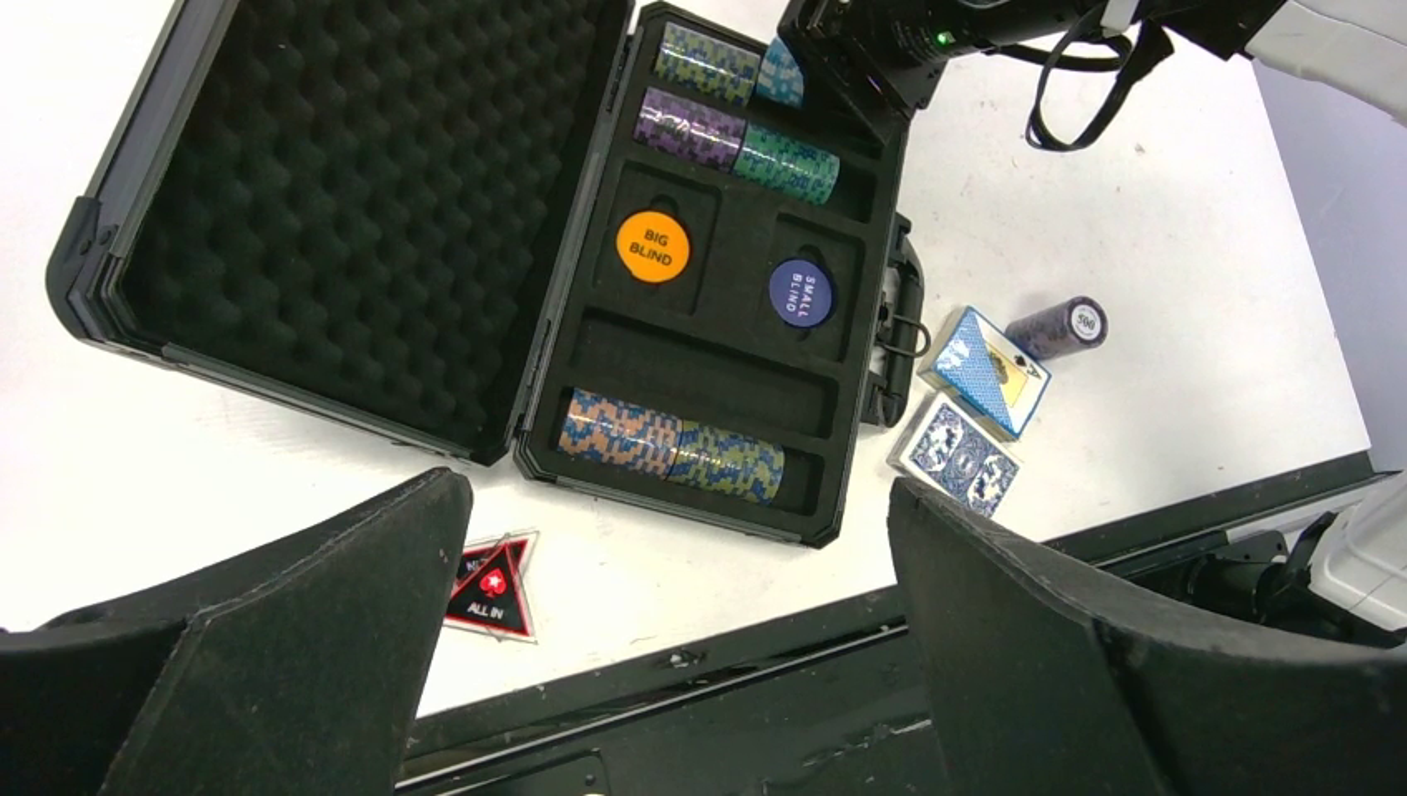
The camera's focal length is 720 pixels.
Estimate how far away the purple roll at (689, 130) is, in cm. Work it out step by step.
Real size ≈ 6.8 cm
Opposite edges: (638, 113), (740, 148)
Apparent size = √((740 - 638)² + (148 - 113)²) = 108 px
Depth = focal length × real size / apparent size = 720 × 6.8 / 108 = 45.3 cm
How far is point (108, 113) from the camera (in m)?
0.43
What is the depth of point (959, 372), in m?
0.54
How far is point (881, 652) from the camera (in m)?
0.51
